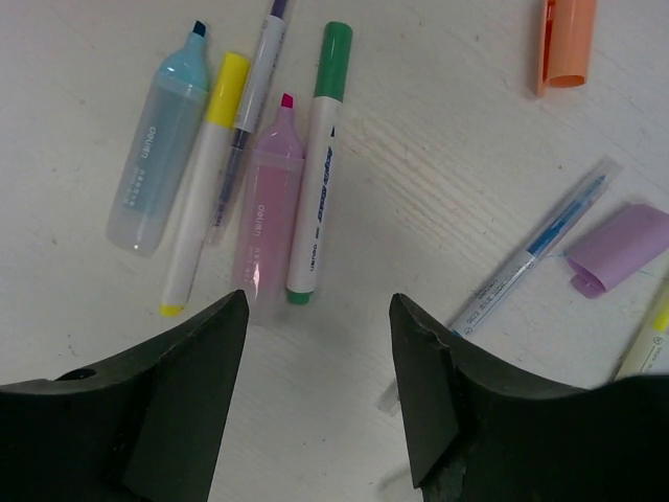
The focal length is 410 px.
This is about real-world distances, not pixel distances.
the spot at (635, 130)–the spot at (67, 68) distance - 26cm
the spot at (183, 207) distance from lens - 19cm
depth to the spot at (407, 63) - 18cm
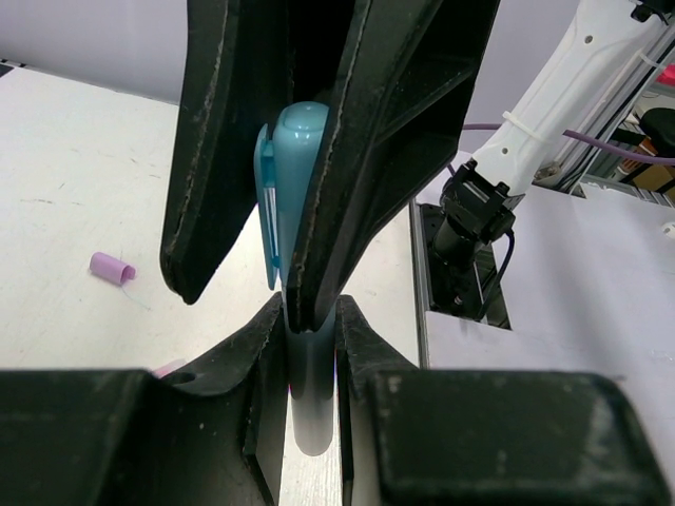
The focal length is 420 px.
the spot at (527, 225)–the spot at (19, 362) distance - 71cm
the spot at (166, 39) distance from lens - 67cm
depth to the spot at (525, 117) - 42cm
